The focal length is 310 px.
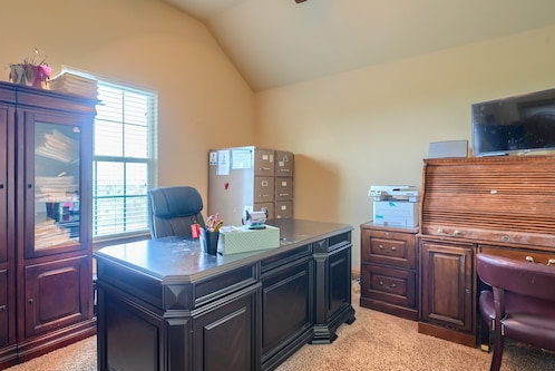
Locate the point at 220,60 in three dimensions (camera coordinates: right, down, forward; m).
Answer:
(-0.83, -1.77, 4.40)

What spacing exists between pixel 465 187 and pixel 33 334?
3486mm

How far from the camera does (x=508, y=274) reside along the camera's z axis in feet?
5.91

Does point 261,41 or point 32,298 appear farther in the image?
point 261,41

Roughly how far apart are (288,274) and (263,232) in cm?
43

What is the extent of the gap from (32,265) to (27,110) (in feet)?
3.60

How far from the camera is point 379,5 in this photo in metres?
3.27

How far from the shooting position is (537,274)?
1689mm

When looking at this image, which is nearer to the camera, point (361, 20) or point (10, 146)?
point (10, 146)

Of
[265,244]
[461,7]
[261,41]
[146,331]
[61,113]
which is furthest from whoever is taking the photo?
[261,41]

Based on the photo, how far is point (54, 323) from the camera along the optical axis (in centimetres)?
219

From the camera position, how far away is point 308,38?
152 inches

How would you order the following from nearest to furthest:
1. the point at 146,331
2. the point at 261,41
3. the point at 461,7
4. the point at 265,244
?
the point at 146,331
the point at 265,244
the point at 461,7
the point at 261,41

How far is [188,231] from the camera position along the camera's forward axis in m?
2.62

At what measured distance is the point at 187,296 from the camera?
51.7 inches

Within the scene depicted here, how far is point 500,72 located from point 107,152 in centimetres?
407

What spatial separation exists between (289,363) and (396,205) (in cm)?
175

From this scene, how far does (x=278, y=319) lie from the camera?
6.61ft

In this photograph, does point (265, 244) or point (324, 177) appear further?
point (324, 177)

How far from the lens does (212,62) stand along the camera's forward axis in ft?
14.0

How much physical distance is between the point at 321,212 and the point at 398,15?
2.45 metres

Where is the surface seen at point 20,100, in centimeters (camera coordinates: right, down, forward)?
(-177, -58, 203)

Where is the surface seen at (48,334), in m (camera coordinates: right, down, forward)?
(-1.69, 1.10, 2.15)
